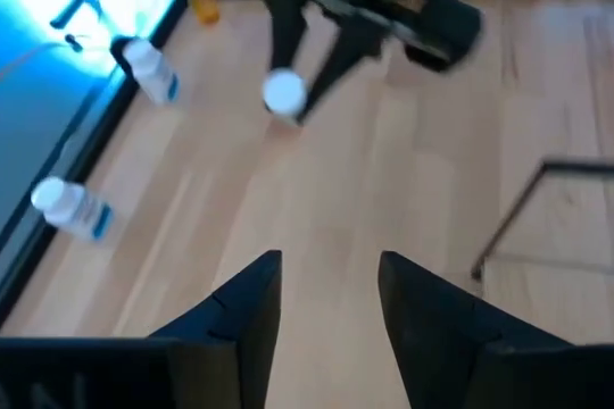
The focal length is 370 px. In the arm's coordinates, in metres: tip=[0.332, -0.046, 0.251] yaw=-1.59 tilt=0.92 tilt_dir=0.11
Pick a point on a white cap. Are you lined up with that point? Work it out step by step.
White cap: pixel (283, 89)
Going straight down, the gripper lands at: (358, 383)
Error right in the image ≈ -0.029 m
Error up in the image ≈ 0.150 m
Image right, in the arm's axes = (cos(yaw), sin(yaw)) = (cos(-1.59), sin(-1.59)) = (-0.019, -1.000)
Image up, in the arm's axes = (-sin(yaw), cos(yaw)) = (1.000, -0.019)
Move = error right × image right + error up × image up = -0.029 × (-0.019, -1.000) + 0.150 × (1.000, -0.019) = (0.151, 0.026) m
Goal = tip + move = (0.332, -0.046) + (0.151, 0.026) = (0.483, -0.020) m
Length of the move = √(0.151² + 0.026²) = 0.153 m
Lined up (within 0.02 m)? 0.153 ≥ 0.02, so no
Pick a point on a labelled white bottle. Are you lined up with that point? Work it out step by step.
Labelled white bottle: pixel (75, 210)
Going straight down, the gripper lands at: (358, 383)
Error right in the image ≈ -0.303 m
Error up in the image ≈ 0.177 m
Image right, in the arm's axes = (cos(yaw), sin(yaw)) = (cos(-1.59), sin(-1.59)) = (-0.019, -1.000)
Image up, in the arm's axes = (-sin(yaw), cos(yaw)) = (1.000, -0.019)
Move = error right × image right + error up × image up = -0.303 × (-0.019, -1.000) + 0.177 × (1.000, -0.019) = (0.183, 0.300) m
Goal = tip + move = (0.332, -0.046) + (0.183, 0.300) = (0.515, 0.254) m
Length of the move = √(0.183² + 0.300²) = 0.351 m
Lined up (within 0.02 m)? 0.351 ≥ 0.02, so no
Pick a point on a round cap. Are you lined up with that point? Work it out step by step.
Round cap: pixel (48, 192)
Going straight down, the gripper lands at: (358, 383)
Error right in the image ≈ -0.322 m
Error up in the image ≈ 0.187 m
Image right, in the arm's axes = (cos(yaw), sin(yaw)) = (cos(-1.59), sin(-1.59)) = (-0.019, -1.000)
Image up, in the arm's axes = (-sin(yaw), cos(yaw)) = (1.000, -0.019)
Move = error right × image right + error up × image up = -0.322 × (-0.019, -1.000) + 0.187 × (1.000, -0.019) = (0.193, 0.318) m
Goal = tip + move = (0.332, -0.046) + (0.193, 0.318) = (0.525, 0.272) m
Length of the move = √(0.193² + 0.318²) = 0.372 m
Lined up (within 0.02 m)? 0.372 ≥ 0.02, so no
